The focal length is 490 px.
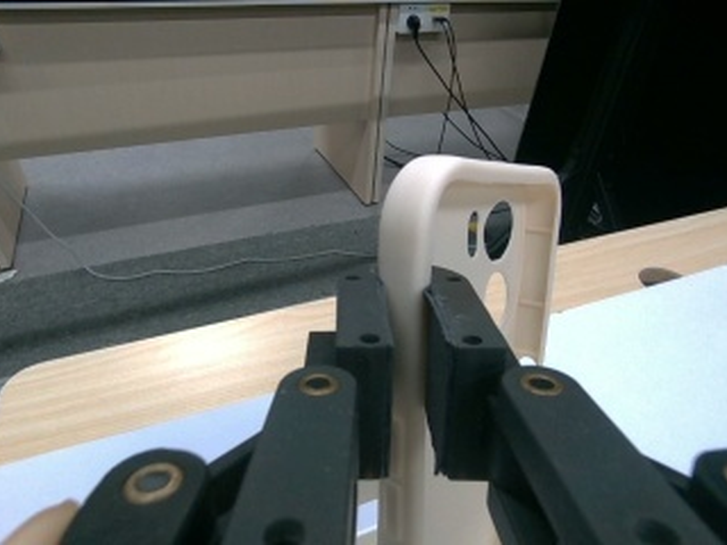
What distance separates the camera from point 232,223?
1666 millimetres

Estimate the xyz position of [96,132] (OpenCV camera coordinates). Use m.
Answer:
(-0.714, -0.374, 1.304)

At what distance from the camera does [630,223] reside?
1382 mm

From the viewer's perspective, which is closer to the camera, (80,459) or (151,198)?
(80,459)

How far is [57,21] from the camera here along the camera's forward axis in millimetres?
1124

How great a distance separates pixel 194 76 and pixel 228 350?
3.894 feet

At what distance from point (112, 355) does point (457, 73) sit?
4.981ft

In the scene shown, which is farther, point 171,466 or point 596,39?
point 596,39

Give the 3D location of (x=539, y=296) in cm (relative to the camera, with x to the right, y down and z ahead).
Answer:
(6.7, 0.9, 18.7)

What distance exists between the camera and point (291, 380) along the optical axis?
0.07 meters

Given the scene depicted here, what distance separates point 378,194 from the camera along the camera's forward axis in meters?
1.80

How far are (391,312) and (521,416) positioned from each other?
0.134ft

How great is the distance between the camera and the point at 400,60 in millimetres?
1516

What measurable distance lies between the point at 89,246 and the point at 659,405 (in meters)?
1.59

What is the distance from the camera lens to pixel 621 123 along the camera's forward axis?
4.269 ft

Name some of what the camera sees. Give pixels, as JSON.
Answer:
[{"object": "case", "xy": [469, 241]}]

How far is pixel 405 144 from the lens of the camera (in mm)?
2153

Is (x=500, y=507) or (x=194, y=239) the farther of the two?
(x=194, y=239)
